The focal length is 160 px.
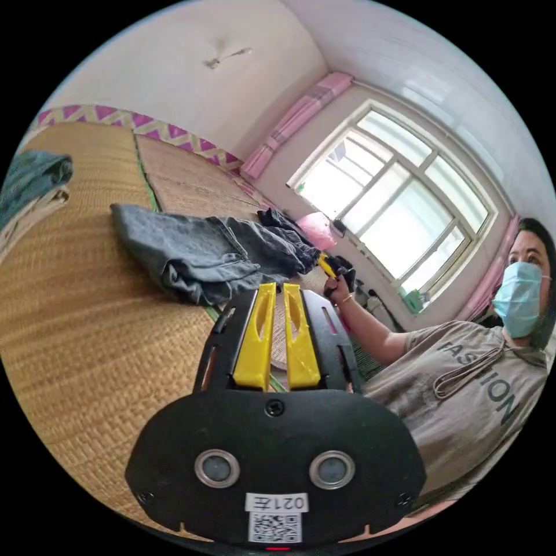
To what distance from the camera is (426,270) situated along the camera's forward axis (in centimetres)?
133.8

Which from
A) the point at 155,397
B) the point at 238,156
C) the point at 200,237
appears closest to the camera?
the point at 155,397

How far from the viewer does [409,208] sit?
1.331 metres

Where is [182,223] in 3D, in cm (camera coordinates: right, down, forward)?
(-23.7, -14.1, 34.2)

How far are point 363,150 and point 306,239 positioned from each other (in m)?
1.650

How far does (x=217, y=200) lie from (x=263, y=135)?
1.839m

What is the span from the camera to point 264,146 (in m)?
1.568

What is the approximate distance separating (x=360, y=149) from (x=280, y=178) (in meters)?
1.065

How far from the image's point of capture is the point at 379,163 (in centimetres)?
137.3

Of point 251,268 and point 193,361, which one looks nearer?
point 193,361

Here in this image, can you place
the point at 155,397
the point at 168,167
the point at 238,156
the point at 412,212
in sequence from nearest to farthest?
the point at 155,397 < the point at 168,167 < the point at 412,212 < the point at 238,156

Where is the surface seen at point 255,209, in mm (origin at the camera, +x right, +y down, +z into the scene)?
(-160, -475, 1005)

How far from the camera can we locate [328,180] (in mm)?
1664

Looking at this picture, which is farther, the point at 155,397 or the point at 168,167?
the point at 168,167

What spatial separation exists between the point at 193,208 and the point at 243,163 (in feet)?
6.426

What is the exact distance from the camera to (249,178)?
6.153ft

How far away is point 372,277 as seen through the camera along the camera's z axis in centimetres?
153.2

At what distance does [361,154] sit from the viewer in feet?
4.718

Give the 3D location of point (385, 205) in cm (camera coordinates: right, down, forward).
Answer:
(114.2, -82.0, 143.7)

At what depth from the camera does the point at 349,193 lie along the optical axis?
1.596m

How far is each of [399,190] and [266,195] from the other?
1.564 metres

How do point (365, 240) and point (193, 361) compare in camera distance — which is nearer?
point (193, 361)

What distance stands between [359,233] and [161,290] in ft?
6.023
